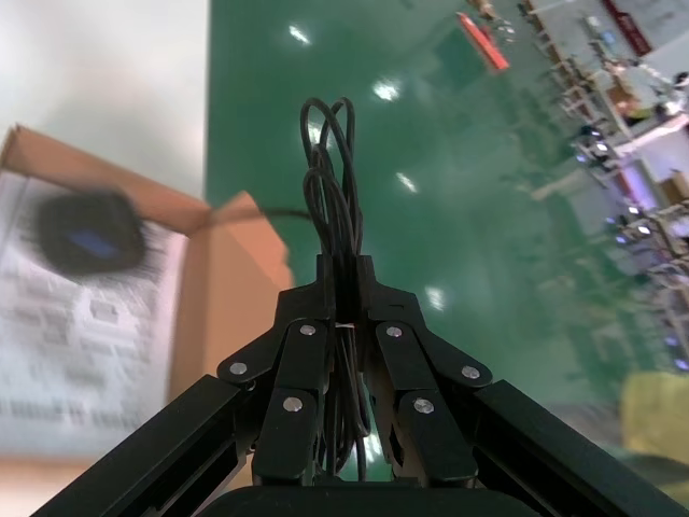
Depth reading at the spot at (86, 237)? Answer in a sentence. -> The distance between the lens and the spot at (86, 237) is 390 millimeters.
Is the distance from the camera to the box at (225, 302) smaller than the distance from the camera to the spot at pixel (273, 365)? True or false? -> False
I need to know: is the spot at pixel (31, 470) over 500 millimeters from the camera? True or false? -> False
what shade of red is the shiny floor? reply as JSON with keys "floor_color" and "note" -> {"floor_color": "green", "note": "the floor is green, not red"}
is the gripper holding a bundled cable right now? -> Yes, a looped black one.
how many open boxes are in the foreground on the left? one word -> One
